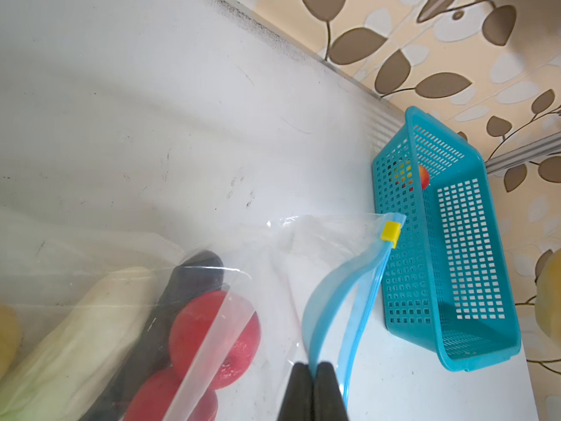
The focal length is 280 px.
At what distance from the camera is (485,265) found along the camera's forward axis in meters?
0.477

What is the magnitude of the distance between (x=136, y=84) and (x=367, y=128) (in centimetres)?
37.4

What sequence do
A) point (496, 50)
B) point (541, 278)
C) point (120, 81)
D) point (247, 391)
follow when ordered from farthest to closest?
point (496, 50)
point (120, 81)
point (247, 391)
point (541, 278)

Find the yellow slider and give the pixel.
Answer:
[390, 231]

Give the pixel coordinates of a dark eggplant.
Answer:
(191, 273)

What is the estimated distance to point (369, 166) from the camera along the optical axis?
491mm

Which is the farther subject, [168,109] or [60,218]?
[168,109]

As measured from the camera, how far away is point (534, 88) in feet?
1.825

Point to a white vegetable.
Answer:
[56, 360]

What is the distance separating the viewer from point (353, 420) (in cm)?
33.7

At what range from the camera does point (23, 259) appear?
0.763ft

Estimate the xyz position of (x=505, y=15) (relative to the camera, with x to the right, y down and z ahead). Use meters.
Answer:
(0.372, -0.301, 0.426)

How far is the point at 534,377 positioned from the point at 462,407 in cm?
42.4

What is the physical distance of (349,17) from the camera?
454 millimetres

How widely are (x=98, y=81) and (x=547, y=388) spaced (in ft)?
3.561

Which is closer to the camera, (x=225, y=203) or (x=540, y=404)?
(x=225, y=203)

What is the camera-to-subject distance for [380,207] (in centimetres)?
45.1

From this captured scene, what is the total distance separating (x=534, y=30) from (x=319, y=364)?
0.654 m

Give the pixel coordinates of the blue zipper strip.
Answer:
(330,299)

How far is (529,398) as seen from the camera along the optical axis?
0.595 m

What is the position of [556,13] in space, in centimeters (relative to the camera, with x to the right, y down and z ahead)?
(45.6, -30.4, 41.5)
